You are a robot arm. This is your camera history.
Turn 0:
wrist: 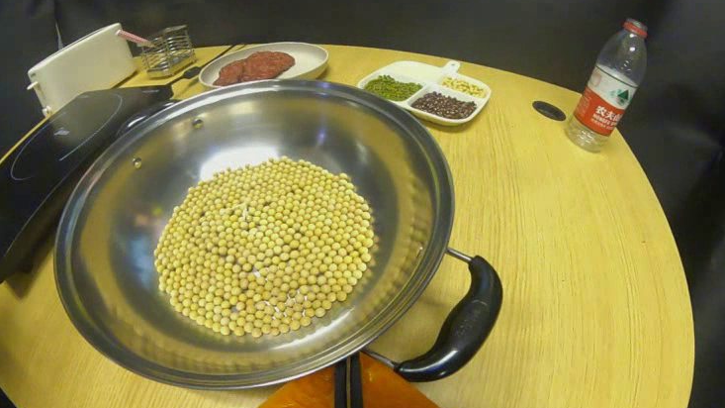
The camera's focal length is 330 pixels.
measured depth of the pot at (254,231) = 22.4 centimetres.
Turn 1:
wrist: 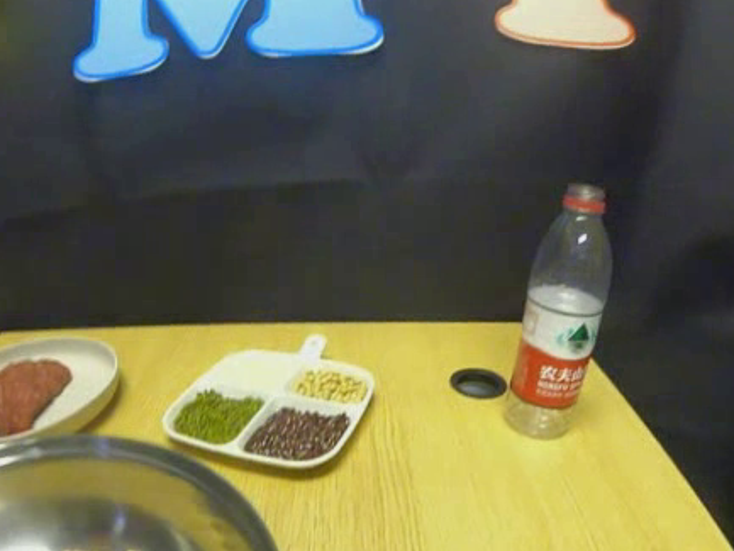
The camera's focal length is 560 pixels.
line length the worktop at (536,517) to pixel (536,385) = 12.4 centimetres.
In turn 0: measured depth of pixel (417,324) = 19.6 centimetres.
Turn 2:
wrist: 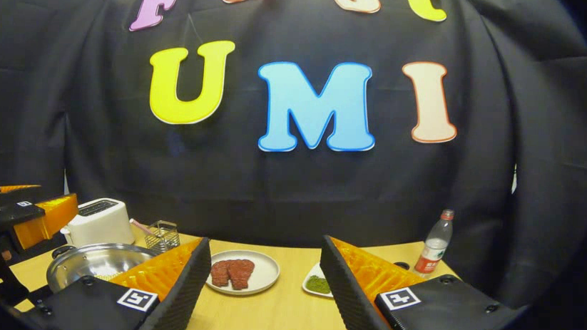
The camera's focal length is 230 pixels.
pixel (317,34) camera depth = 64.2 centimetres.
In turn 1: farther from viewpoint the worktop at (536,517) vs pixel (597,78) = Pixel (597,78).
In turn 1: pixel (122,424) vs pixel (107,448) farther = Pixel (122,424).
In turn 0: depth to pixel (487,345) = 18.4 centimetres.
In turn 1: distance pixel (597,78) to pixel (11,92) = 70.8 centimetres.
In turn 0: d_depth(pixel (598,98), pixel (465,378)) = 12.8 centimetres.
